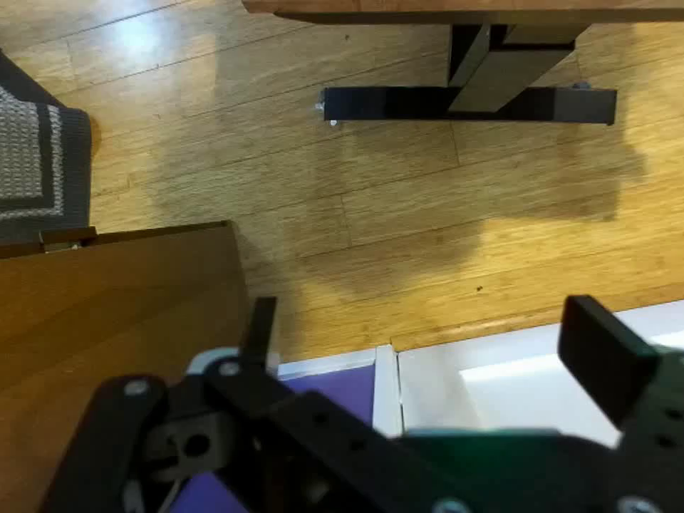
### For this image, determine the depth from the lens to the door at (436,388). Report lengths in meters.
1.019 m.

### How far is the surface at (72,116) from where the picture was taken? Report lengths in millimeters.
1271 mm.

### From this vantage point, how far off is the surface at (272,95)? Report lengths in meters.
1.266 m.

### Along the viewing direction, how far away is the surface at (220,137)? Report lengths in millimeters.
1288 mm.

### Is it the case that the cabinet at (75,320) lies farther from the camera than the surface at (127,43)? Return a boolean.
False

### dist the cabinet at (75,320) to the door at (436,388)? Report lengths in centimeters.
66.8 cm.

